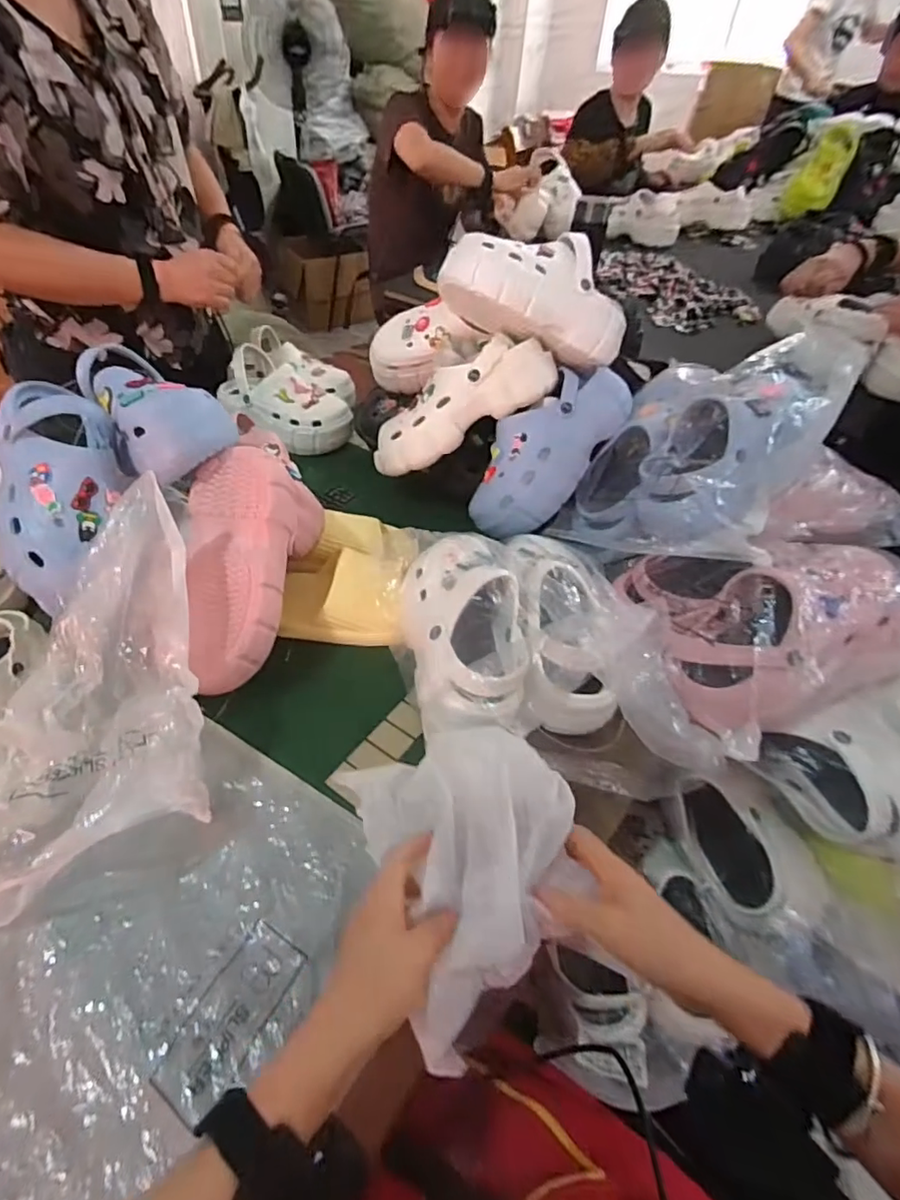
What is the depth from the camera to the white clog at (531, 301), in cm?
71.7
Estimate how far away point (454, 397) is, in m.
0.729
